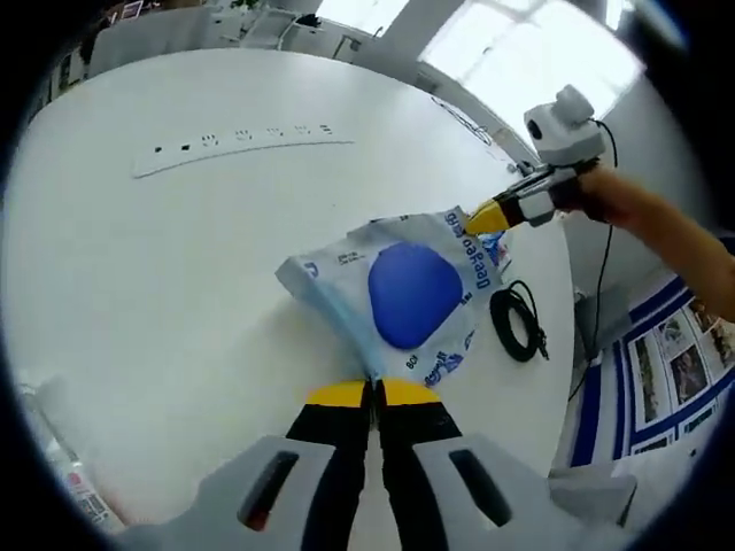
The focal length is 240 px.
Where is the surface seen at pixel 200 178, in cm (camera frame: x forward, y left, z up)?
(16.4, 15.7, 8.6)

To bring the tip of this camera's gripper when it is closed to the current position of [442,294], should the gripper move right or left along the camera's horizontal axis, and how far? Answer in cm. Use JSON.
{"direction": "right", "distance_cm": 5.7}

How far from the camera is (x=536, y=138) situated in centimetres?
17.9

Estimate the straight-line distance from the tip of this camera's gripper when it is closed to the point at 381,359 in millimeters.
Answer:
12

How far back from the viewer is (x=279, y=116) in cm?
26.8

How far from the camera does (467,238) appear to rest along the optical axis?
0.242 metres

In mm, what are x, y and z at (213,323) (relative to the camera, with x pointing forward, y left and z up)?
(124, 101, -31)

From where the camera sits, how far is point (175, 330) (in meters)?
0.108

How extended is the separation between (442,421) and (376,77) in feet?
3.421

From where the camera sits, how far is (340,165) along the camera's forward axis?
26.9cm

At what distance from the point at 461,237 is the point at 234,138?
274 mm

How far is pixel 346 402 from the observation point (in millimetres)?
90

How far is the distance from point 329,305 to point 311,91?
0.456m

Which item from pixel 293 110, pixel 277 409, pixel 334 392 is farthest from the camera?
pixel 293 110

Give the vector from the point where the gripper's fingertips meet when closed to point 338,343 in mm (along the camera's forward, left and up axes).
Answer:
(38, 23, 1)

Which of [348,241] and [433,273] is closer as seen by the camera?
[348,241]

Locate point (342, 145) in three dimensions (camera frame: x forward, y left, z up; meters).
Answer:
(0.297, 0.043, 0.176)

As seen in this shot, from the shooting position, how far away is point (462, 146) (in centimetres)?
65.9

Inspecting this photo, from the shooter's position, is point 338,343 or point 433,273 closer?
point 338,343

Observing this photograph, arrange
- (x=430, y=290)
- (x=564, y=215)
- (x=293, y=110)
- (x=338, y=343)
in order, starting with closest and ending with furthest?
(x=338, y=343), (x=430, y=290), (x=293, y=110), (x=564, y=215)

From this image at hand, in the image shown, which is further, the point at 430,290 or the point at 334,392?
the point at 430,290

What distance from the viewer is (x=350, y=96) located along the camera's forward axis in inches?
17.13

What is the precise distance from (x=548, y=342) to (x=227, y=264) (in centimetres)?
46.2

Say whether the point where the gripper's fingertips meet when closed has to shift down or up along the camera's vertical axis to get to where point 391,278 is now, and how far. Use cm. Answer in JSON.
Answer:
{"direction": "up", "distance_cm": 4.7}

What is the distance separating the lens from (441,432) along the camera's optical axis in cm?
6.7

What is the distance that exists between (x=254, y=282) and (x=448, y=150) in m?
0.566

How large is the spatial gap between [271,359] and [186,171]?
0.186 m
